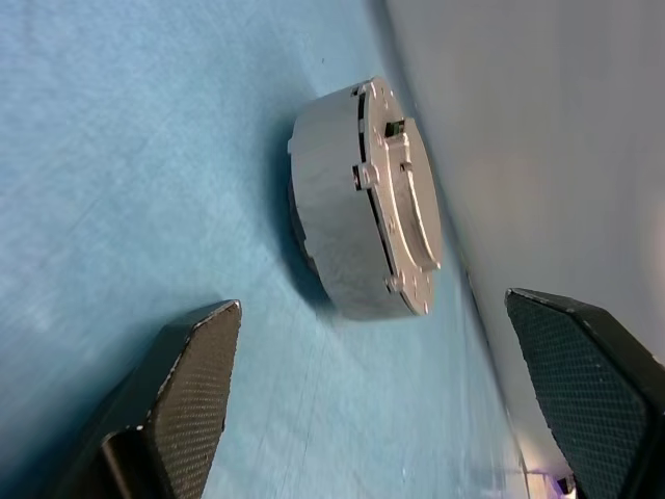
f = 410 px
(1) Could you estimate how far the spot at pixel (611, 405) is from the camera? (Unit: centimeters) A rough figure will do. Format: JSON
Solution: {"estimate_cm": 7}
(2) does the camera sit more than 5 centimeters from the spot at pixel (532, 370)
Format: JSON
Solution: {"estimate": true}
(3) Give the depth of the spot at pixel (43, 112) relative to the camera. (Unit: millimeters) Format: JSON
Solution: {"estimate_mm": 77}
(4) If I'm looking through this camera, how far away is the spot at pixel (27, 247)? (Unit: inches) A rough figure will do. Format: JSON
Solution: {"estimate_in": 3}
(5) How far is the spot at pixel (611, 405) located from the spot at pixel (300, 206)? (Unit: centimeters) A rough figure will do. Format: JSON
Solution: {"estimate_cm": 9}
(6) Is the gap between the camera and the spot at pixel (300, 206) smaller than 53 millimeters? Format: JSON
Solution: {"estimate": false}
